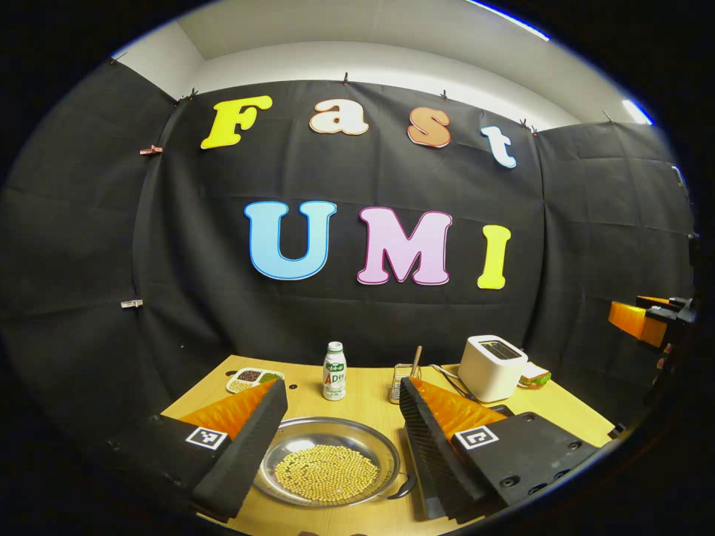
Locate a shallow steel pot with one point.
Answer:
(380, 454)

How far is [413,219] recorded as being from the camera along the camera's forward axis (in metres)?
0.86

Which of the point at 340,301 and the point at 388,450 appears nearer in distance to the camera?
the point at 388,450

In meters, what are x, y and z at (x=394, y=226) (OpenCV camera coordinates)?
(0.136, -0.172, 0.856)

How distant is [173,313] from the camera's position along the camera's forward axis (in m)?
0.72

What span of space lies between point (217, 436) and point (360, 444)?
47.2 centimetres

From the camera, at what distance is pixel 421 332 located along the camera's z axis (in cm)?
88.0

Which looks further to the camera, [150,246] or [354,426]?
[150,246]

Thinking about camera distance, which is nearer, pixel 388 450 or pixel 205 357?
pixel 388 450

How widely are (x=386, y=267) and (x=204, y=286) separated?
68.7cm

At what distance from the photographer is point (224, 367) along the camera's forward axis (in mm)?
664

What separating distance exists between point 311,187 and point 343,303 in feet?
1.63

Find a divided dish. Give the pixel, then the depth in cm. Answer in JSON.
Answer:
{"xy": [252, 379], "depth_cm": 60.6}

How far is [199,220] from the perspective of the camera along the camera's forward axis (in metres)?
0.75

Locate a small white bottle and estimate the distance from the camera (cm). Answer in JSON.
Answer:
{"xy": [334, 372], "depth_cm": 55.5}

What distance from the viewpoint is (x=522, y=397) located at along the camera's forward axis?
1.692 feet

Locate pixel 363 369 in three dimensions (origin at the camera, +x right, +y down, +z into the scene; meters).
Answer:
(0.027, 0.406, 0.771)

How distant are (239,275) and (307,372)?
46.2cm

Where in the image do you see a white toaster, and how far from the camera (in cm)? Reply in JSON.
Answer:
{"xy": [491, 366], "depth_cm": 51.0}

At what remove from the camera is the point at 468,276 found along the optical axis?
0.90 meters

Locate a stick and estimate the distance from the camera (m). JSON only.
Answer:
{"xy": [417, 357], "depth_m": 0.631}

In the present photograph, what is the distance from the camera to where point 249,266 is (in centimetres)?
79.8
